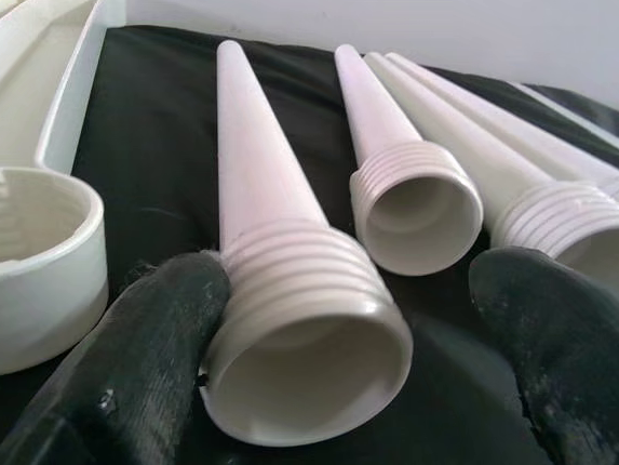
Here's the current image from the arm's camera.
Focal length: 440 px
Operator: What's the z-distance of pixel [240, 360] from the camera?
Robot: 11.1 cm
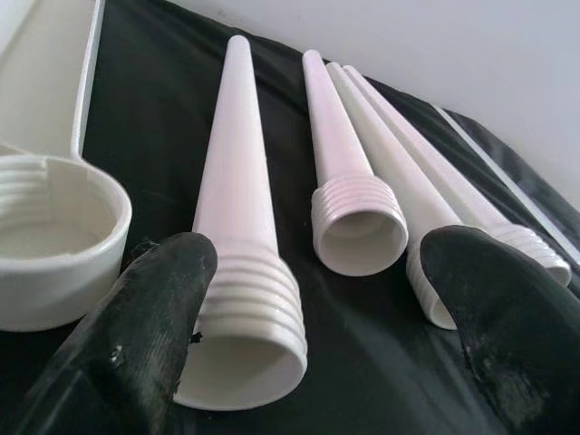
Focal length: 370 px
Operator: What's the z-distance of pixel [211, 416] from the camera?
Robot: 12.5 cm
